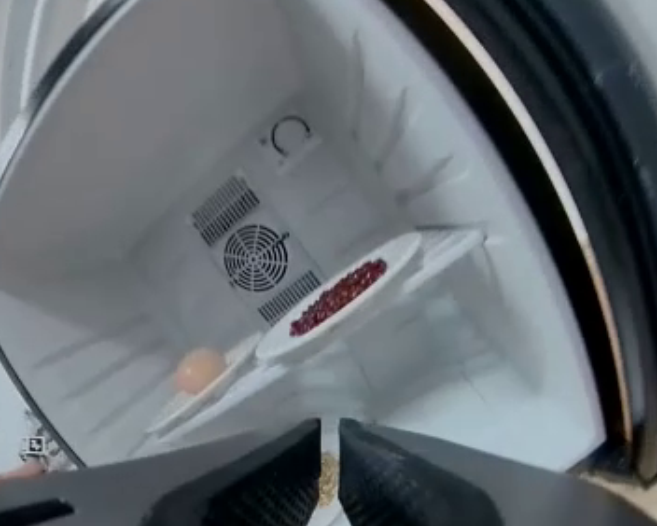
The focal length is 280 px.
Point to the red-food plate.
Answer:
[340, 295]

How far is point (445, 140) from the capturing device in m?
0.130

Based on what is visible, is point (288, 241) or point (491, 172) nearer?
point (491, 172)

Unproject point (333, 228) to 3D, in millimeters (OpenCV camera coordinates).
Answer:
(5, -41, 331)

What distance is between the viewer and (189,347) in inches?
14.52

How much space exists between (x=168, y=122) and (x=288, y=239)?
7.02 inches

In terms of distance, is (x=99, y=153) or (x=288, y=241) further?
(x=288, y=241)

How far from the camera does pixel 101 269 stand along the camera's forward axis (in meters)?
0.317

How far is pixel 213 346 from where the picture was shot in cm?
36.8

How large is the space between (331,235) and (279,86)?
179 mm

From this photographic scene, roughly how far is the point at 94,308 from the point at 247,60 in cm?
31.6

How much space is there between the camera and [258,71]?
238 millimetres

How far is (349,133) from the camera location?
0.277m

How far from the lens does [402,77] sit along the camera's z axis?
12.4 centimetres

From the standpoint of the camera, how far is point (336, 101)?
9.33 inches

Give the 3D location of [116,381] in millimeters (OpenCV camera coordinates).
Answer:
(-233, 127, 251)

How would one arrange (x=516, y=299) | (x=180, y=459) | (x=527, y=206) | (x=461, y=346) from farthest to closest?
(x=461, y=346)
(x=516, y=299)
(x=527, y=206)
(x=180, y=459)

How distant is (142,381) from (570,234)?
406 mm
